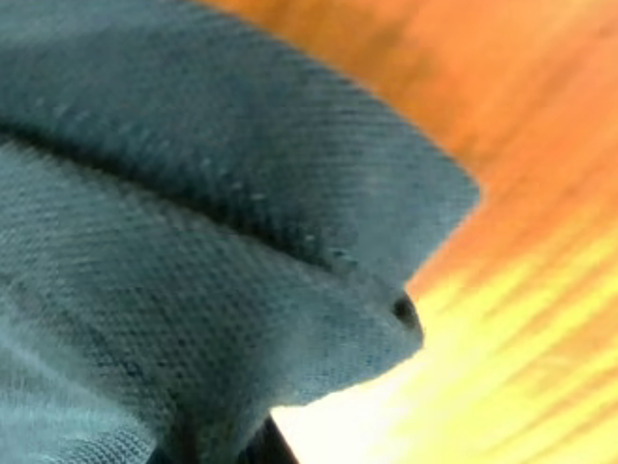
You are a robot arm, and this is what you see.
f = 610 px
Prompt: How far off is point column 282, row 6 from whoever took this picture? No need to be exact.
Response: 3 inches

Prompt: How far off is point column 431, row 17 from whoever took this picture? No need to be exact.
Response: 3 inches

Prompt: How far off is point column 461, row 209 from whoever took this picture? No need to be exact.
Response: 3 inches

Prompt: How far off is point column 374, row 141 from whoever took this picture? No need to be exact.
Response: 3 inches

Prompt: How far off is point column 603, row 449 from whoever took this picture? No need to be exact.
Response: 5 inches

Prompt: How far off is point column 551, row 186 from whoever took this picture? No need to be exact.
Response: 3 inches

